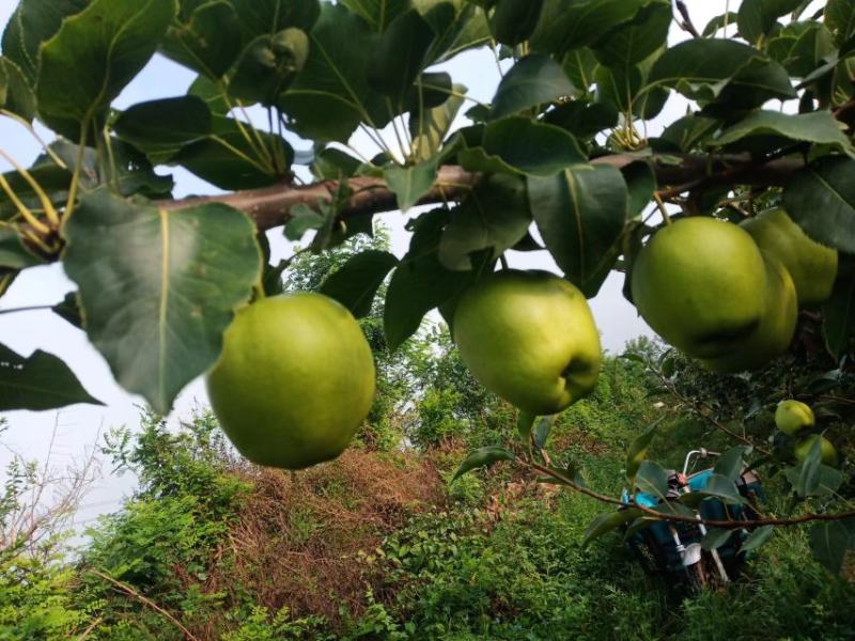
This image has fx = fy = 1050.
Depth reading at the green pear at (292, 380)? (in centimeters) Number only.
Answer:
48.3
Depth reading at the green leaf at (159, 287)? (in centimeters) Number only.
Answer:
40.4
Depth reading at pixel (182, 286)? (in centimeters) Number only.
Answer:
40.5
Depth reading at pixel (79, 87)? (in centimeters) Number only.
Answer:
46.5
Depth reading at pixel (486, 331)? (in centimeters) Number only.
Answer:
54.3
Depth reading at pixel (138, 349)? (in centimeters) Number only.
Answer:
39.1
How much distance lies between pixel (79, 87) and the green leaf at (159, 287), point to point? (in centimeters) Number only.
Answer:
12.0
